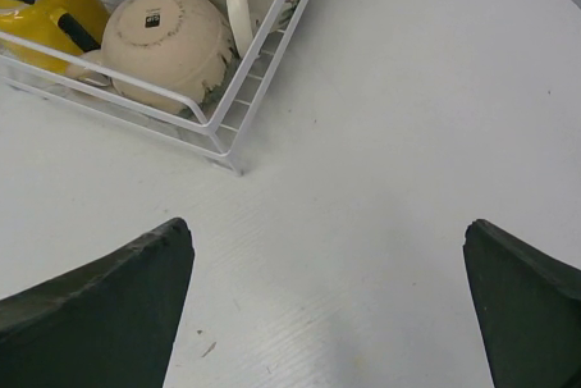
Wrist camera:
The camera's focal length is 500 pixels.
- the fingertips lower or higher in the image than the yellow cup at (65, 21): lower
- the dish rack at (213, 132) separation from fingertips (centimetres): 24
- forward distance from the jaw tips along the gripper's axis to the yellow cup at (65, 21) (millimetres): 254
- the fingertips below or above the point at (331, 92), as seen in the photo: below
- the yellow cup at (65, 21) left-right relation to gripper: left
